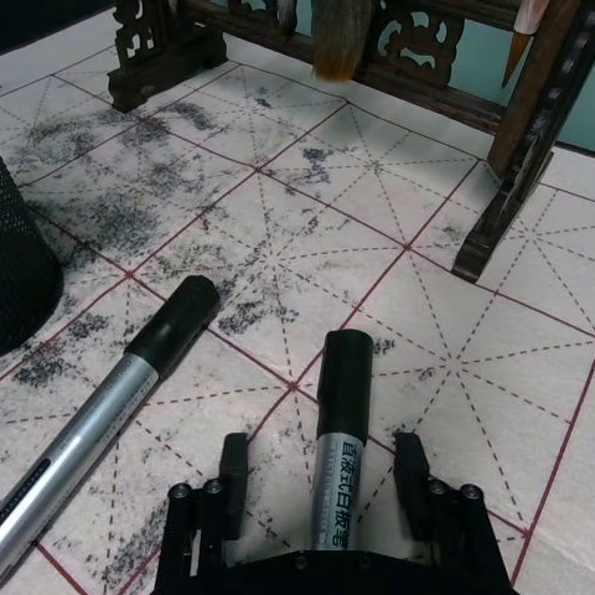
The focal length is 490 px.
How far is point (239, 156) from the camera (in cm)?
30.2
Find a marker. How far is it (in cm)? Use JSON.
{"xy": [155, 352], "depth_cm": 19.7}
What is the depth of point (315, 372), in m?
0.210
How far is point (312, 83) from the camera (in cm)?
35.8
